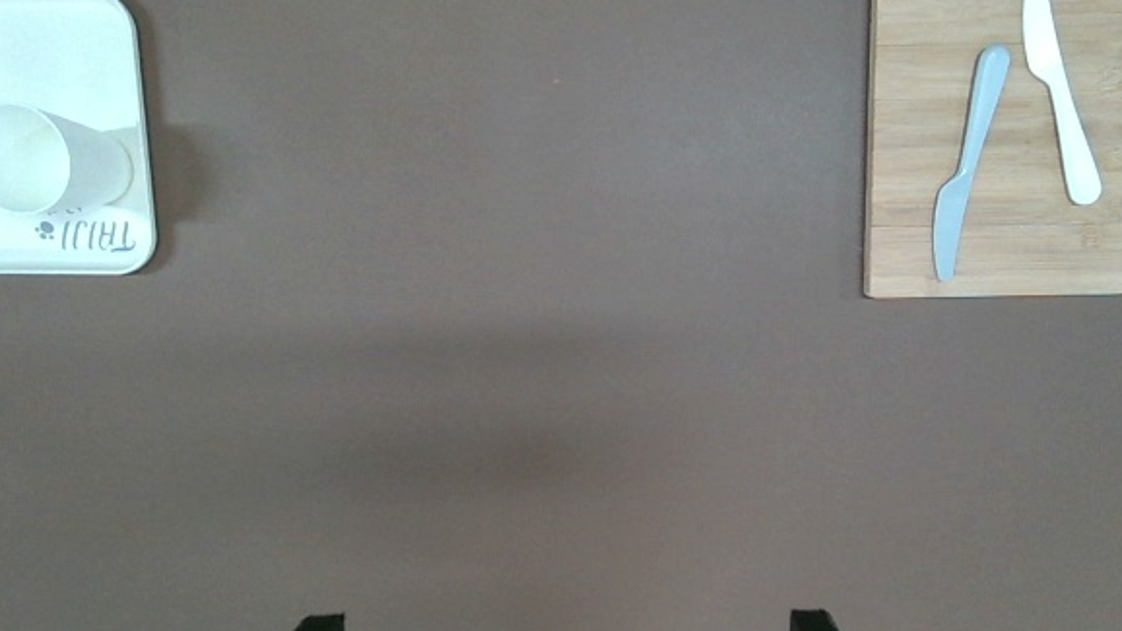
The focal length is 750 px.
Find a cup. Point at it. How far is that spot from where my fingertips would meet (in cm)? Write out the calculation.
Where the fingertips would meet: at (568, 624), depth: about 16.4 cm
Cup: at (55, 162), depth: about 59.6 cm
Ahead = object depth - fingertip depth = 59.6 - 16.4 = 43.2 cm
Right of the fingertips: about -44.0 cm
Down from the fingertips: about -21.1 cm
Total distance = sqrt(ahead^2 + right^2 + down^2) = sqrt(43.2^2 + (-44.0)^2 + (-21.1)^2) = 65.2 cm
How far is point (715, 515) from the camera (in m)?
0.631
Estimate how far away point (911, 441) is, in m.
0.613
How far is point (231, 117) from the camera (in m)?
0.593
